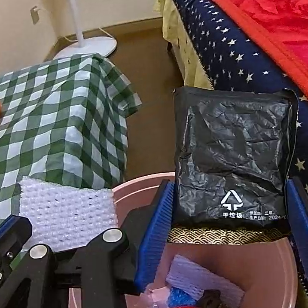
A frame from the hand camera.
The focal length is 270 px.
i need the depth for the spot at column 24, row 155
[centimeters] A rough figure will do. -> 38
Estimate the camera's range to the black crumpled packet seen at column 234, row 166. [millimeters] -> 117
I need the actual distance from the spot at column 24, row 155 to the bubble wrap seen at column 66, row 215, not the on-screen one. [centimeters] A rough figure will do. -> 22
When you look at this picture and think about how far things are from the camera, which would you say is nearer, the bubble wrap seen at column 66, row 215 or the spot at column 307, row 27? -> bubble wrap seen at column 66, row 215
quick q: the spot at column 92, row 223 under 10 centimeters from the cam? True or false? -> false
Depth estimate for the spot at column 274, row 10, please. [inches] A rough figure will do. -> 12
